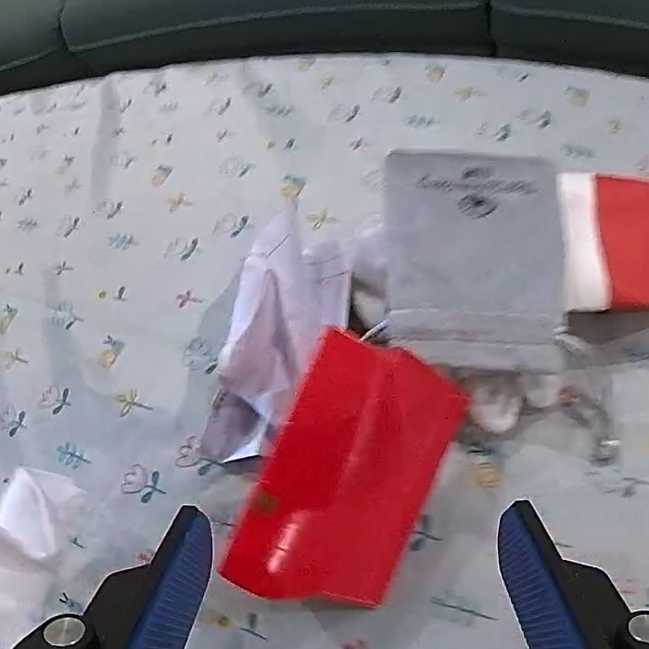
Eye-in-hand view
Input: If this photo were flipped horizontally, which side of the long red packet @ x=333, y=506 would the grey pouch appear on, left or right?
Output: Left.
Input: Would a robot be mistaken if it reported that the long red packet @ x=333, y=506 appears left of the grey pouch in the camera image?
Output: No.
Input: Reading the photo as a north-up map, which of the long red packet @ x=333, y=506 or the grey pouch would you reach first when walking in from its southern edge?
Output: The long red packet.
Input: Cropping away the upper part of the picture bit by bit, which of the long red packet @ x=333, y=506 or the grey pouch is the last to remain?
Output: The long red packet.
